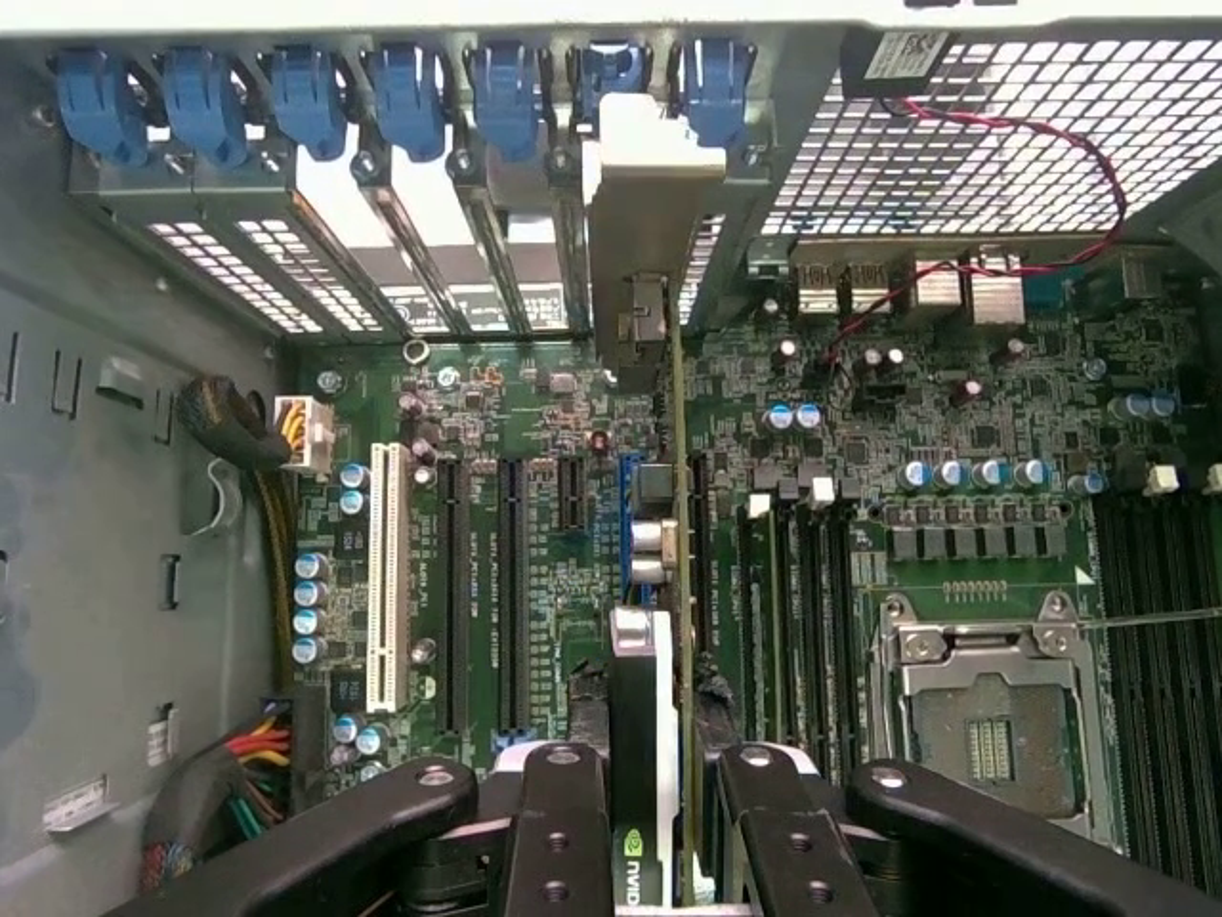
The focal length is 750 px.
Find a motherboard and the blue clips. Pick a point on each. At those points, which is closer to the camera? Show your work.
Motherboard: at (917, 423), depth ~ 29.9 cm
Blue clips: at (506, 86), depth ~ 16.3 cm
Comparison: 16.3 < 29.9
Answer: blue clips
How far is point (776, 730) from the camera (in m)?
0.28
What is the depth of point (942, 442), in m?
0.30
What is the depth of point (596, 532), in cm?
29.2
